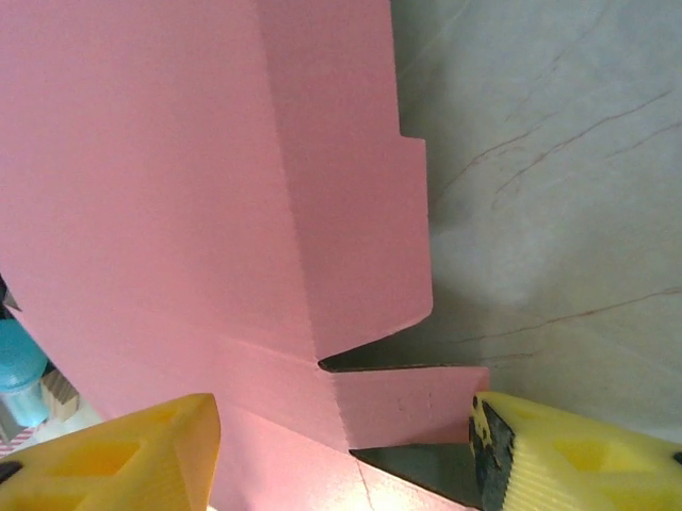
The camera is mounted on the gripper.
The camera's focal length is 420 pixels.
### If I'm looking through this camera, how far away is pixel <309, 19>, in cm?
7.3 cm

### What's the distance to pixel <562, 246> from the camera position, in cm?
7.7 cm

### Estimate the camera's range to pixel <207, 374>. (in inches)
5.9 in

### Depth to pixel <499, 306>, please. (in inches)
3.6 in

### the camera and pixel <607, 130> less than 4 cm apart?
No

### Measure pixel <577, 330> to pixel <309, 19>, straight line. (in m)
0.078 m

